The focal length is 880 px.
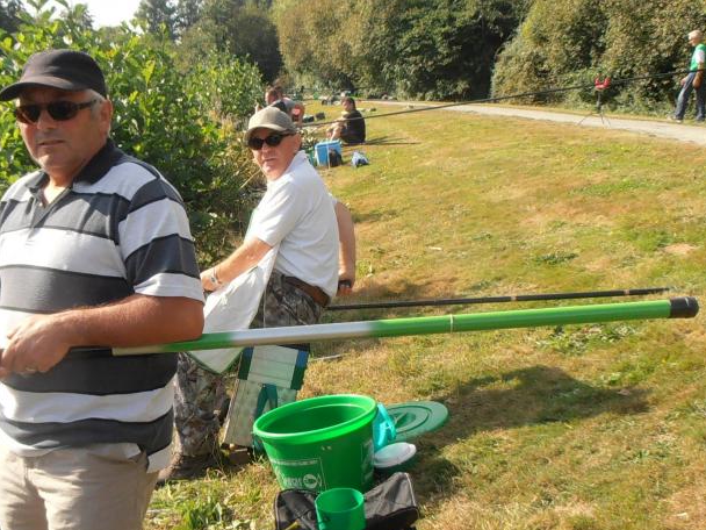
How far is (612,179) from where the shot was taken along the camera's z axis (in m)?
10.9

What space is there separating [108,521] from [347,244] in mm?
3576

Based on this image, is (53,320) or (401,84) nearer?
(53,320)

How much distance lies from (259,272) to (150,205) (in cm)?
240

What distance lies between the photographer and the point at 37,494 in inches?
95.9

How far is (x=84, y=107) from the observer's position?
7.89ft

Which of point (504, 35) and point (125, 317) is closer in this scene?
point (125, 317)

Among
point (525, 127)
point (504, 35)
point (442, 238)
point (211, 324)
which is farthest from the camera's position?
point (504, 35)

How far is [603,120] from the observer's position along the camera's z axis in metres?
20.0

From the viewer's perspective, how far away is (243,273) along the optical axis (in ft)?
15.7

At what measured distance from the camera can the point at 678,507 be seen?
3.84 metres

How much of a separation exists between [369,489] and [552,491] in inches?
50.9

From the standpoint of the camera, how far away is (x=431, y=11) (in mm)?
42676

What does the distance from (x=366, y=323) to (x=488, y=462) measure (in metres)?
2.18

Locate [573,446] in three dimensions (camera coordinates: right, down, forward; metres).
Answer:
(1.09, 0.92, 4.56)

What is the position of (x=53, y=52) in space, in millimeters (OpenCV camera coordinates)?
(-849, -601, 2475)

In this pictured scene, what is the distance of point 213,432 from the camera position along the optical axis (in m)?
4.95

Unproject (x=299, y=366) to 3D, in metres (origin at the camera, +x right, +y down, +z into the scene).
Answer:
(-0.30, 0.55, 4.74)

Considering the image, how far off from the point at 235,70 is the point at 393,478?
73.9ft

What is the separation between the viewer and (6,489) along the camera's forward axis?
96.1 inches

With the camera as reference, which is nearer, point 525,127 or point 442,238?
point 442,238

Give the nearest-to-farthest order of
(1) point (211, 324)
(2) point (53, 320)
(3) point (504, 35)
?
(2) point (53, 320), (1) point (211, 324), (3) point (504, 35)

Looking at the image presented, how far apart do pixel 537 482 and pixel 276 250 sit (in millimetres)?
1841
